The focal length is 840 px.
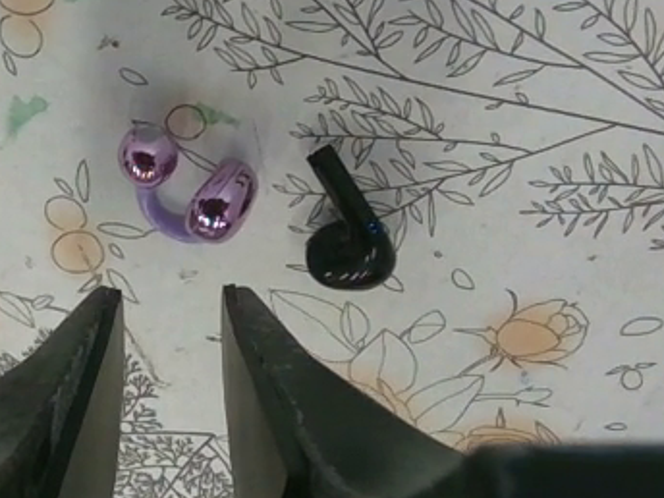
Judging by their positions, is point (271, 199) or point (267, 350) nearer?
point (267, 350)

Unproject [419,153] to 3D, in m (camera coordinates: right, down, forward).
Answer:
(0.017, -0.020, 0.178)

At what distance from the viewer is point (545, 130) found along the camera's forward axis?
6.91 inches

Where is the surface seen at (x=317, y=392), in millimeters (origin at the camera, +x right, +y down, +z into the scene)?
(-2, 16, 96)

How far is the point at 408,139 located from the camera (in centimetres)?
17.6

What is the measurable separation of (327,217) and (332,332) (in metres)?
0.030

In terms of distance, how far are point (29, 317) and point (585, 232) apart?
5.03 inches

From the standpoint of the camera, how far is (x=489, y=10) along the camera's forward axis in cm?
16.4

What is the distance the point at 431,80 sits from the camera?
171 mm

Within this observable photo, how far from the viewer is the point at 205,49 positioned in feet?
0.547

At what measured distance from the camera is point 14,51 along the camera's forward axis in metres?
0.166

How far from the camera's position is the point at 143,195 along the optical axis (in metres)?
0.181

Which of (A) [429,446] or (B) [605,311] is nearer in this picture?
(A) [429,446]

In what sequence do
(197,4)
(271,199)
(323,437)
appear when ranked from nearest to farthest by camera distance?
(323,437), (197,4), (271,199)

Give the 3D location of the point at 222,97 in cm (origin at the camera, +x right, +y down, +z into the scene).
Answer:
(-2.3, -3.2, 17.2)

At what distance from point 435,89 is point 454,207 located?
0.086 ft

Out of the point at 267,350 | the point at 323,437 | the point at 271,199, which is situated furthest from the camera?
the point at 271,199

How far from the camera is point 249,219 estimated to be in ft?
0.605

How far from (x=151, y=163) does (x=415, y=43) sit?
59 mm

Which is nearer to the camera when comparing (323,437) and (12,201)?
(323,437)

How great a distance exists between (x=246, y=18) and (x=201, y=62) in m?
0.013

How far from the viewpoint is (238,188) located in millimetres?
174

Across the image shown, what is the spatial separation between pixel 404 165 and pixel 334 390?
0.089m
